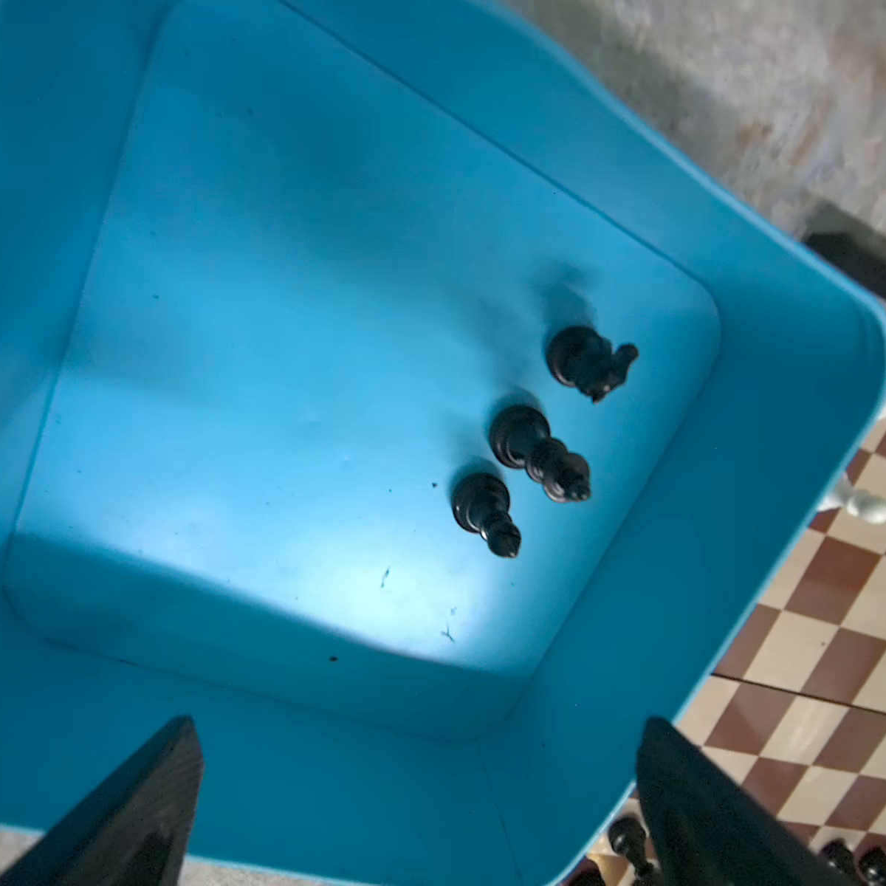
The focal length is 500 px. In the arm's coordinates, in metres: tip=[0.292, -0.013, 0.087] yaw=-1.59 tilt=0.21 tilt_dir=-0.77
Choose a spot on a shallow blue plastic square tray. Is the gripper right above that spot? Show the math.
Shallow blue plastic square tray: pixel (282, 226)
Spot straight below the gripper: (377, 540)
Offset right in the image ≈ -0.025 m
Offset up in the image ≈ 0.091 m
Image right, in the arm's axes = (cos(yaw), sin(yaw)) = (cos(-1.59), sin(-1.59)) = (-0.019, -1.000)
Image up, in the arm's axes = (-sin(yaw), cos(yaw)) = (1.000, -0.019)
Move = offset right × image right + offset up × image up = -0.025 × (-0.019, -1.000) + 0.091 × (1.000, -0.019) = (0.091, 0.023) m
Goal = tip + move = (0.292, -0.013) + (0.091, 0.023) = (0.383, 0.010) m
Distance to move = √(0.091² + 0.023²) = 0.094 m
Lined up (within 0.02 m)? 0.094 ≥ 0.02, so no
